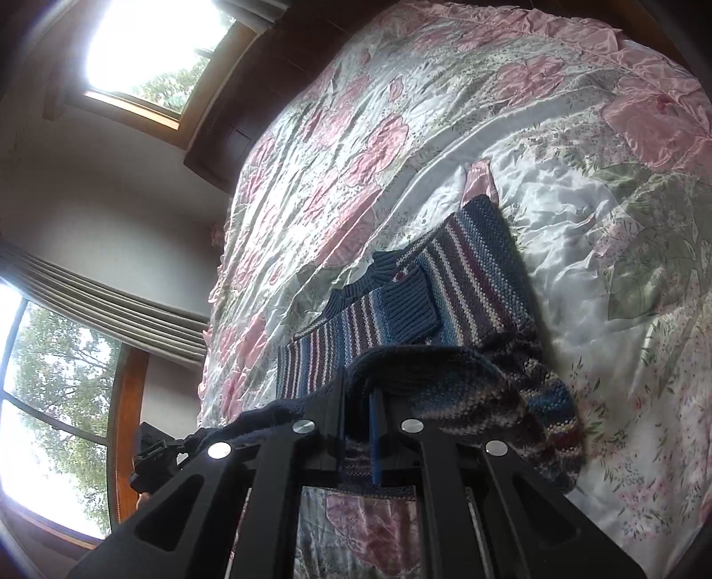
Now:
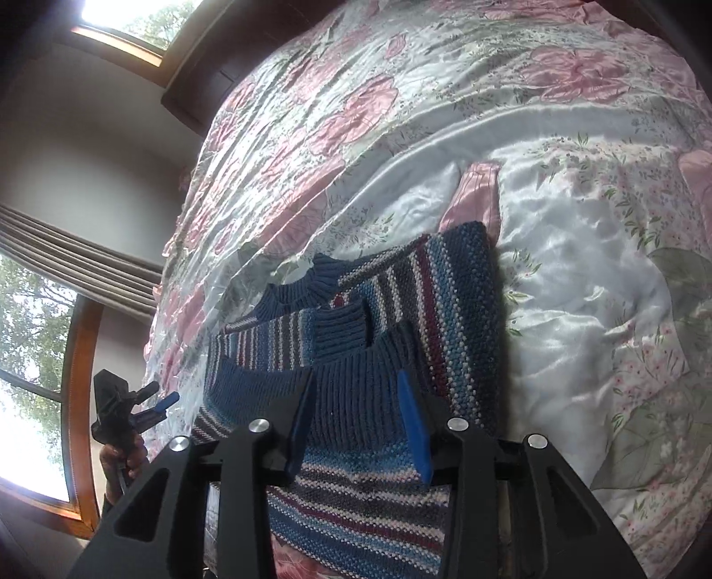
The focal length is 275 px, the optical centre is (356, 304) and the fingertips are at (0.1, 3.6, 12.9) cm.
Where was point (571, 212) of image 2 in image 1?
[537, 171]
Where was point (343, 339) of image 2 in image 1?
[410, 296]
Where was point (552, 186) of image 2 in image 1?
[523, 161]
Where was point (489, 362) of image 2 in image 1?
[515, 272]
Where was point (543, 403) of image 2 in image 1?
[552, 277]
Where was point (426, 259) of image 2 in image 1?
[456, 225]
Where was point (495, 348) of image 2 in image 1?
[515, 262]
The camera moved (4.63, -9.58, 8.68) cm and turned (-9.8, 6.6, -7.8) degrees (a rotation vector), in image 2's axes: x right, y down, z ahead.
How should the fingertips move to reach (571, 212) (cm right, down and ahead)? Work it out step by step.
Match in image 1: (537, 171)
Lens distortion: too large to triangulate
Estimated depth ≈ 14.1 cm
Right of the camera ≈ 15.2 cm
Down from the camera ≈ -6.5 cm
From the fingertips = (right, down, depth) - fingertips = (15.2, -6.5, 14.1) - (0.1, 3.6, 12.9) = (15.1, -10.1, 1.2) cm
Would the fingertips close on that exact spot? no
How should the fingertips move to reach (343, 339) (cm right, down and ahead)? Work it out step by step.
Match in image 1: (410, 296)
Lens distortion: small
With the camera's turn undone = (410, 296) rotated by (9.8, -6.6, 7.8) degrees = (382, 254)
Disparity in y = 254 - 339 = -85 px
Pixels from centre = 254 - 304 = -50 px
Depth = (focal length * move down - pixels from centre * move ahead) / disparity = (275 * (-9.58) - (-50) * 8.68) / (-85) = (-2634.5 - (-434)) / (-85) = -2200.5 / (-85) = 25.9 cm
Right of the camera = (x - centre x) * depth / focal length = (343 - 356) * 25.9 / 275 = -1.2 cm
Down from the camera = (y - centre y) * depth / focal length = (339 - 304) * 25.9 / 275 = 3.3 cm
From the fingertips = (right, down, depth) - fingertips = (-1.2, 3.3, 25.9) - (0.1, 3.6, 12.9) = (-1.3, -0.3, 13.0) cm
Would the fingertips close on that exact spot? no
